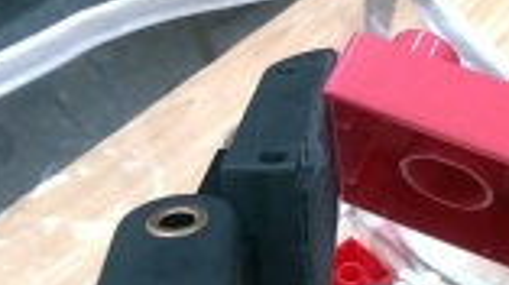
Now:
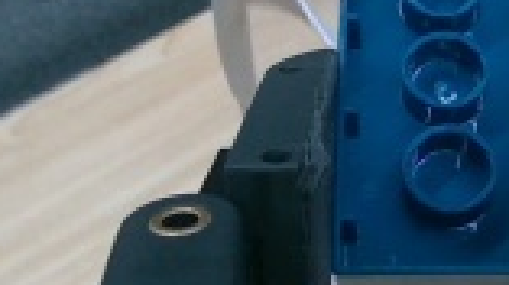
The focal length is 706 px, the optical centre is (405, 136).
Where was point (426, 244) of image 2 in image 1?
moved
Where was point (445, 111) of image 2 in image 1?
moved
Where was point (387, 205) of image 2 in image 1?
moved
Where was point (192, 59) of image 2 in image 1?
out of view
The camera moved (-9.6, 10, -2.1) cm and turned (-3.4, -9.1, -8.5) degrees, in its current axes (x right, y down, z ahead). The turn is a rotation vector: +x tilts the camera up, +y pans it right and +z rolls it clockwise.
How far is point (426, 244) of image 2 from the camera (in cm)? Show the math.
In image 1: it moved, so can't triangulate
Depth ≈ 10.0 cm
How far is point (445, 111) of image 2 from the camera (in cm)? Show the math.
In image 1: it moved, so can't triangulate
Depth ≈ 10.7 cm
